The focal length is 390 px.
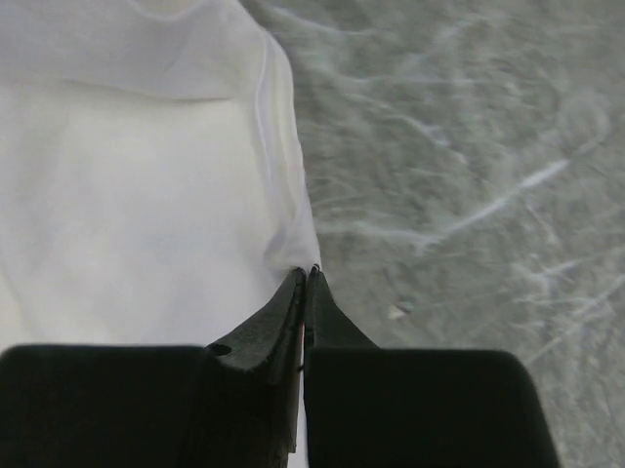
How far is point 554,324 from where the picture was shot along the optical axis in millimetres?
240

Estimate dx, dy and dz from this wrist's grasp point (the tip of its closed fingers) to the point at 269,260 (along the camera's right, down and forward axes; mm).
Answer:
(-17, -6, 20)

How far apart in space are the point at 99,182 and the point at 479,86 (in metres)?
0.178

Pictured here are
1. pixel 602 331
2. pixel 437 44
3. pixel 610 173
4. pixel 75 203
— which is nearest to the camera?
pixel 75 203

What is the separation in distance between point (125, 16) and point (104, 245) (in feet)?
0.282

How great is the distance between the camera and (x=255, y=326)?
91mm

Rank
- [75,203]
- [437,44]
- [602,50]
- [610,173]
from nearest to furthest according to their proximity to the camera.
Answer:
[75,203] → [437,44] → [602,50] → [610,173]

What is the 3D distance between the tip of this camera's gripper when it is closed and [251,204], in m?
0.041

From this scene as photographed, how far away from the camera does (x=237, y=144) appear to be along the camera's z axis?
158 mm

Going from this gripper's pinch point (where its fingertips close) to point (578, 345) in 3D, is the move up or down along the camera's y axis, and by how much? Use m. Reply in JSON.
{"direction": "down", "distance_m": 0.056}

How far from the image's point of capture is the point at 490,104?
194 millimetres

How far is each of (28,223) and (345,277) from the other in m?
0.136

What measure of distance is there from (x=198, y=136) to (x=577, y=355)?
269 millimetres

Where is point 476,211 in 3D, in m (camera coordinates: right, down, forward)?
(0.084, -0.011, 0.206)

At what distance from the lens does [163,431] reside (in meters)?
0.030

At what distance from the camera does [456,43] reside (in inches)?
7.15

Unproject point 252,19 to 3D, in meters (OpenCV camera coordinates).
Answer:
(-0.026, -0.083, 0.148)

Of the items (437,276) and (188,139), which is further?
(437,276)

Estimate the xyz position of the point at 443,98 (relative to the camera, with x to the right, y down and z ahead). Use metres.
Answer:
(0.060, -0.065, 0.186)

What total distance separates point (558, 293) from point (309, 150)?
0.590ft

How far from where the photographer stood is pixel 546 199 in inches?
8.50

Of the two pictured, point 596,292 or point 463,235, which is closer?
point 463,235

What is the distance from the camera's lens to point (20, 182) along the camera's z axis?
14.1 centimetres

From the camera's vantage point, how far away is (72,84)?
0.141 m

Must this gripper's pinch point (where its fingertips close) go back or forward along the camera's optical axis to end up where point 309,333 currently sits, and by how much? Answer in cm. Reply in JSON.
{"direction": "back", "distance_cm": 6.2}

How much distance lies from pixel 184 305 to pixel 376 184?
4.12 inches

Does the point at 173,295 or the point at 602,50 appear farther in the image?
the point at 602,50
